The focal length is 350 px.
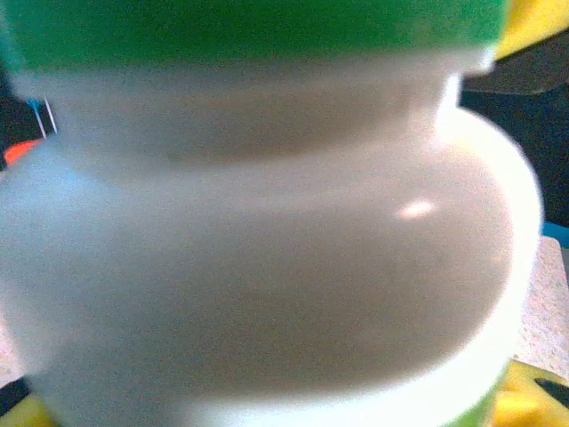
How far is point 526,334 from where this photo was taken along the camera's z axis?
1.029ft

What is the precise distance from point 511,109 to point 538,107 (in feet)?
0.09

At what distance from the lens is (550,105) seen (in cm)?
43.3

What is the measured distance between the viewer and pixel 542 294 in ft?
1.18

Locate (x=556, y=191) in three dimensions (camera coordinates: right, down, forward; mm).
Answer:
(377, -29, 473)

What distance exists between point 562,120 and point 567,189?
97mm

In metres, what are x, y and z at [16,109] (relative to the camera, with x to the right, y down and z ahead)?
(-0.373, -0.143, 0.476)

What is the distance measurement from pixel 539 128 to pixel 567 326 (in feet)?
0.86

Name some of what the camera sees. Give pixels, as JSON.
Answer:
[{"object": "green cap", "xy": [259, 30]}]

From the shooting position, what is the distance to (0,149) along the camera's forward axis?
475 millimetres

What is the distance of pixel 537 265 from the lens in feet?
1.31

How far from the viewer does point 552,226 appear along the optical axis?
0.49 metres

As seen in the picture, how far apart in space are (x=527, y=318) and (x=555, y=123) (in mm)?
269

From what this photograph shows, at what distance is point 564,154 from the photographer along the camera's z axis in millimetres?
450

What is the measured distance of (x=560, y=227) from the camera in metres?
0.48
